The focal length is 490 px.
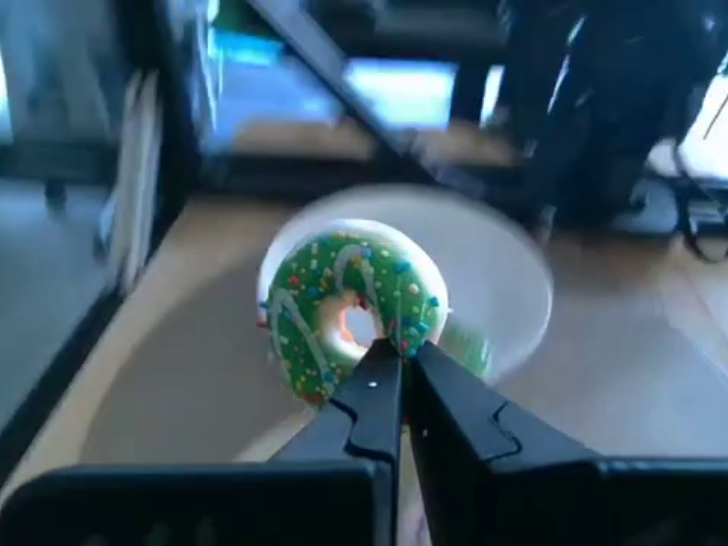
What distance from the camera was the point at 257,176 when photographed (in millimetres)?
454

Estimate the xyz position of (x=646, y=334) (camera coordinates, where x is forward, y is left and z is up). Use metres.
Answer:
(0.329, -0.190, -0.041)

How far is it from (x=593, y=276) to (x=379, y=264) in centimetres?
31.7

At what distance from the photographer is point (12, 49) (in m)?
0.46

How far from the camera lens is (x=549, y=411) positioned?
28.4 cm

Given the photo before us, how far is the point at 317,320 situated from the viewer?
11.5 cm

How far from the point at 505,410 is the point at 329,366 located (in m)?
0.05

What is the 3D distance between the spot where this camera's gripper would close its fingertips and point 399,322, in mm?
12

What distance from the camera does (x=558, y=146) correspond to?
406mm

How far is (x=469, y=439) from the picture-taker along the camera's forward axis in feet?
0.21

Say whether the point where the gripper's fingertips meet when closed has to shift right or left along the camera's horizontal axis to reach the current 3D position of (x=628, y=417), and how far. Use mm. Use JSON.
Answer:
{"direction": "right", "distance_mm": 142}

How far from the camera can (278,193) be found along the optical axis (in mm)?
441

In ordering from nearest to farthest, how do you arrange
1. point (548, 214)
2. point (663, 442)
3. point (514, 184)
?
point (663, 442) < point (548, 214) < point (514, 184)

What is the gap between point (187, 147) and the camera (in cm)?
41.7

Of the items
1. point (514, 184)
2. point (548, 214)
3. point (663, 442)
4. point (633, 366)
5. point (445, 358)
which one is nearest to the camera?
point (445, 358)

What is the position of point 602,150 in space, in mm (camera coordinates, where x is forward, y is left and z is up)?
(381, -185, 95)

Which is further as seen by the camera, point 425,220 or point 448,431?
point 425,220

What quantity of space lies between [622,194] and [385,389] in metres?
0.39

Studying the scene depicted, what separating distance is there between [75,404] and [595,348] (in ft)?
1.06

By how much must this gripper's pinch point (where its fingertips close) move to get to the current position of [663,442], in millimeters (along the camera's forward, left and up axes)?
(161, -156, -74)

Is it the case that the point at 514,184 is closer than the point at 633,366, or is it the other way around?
the point at 633,366

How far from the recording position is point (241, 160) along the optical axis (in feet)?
1.56

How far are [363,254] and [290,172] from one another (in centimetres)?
37.5

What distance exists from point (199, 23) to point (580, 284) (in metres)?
0.36

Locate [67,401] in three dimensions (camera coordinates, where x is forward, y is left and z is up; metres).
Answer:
(0.283, 0.173, -0.075)

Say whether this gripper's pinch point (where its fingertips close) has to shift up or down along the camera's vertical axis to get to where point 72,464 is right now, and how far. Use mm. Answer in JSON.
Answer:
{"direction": "down", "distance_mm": 85}
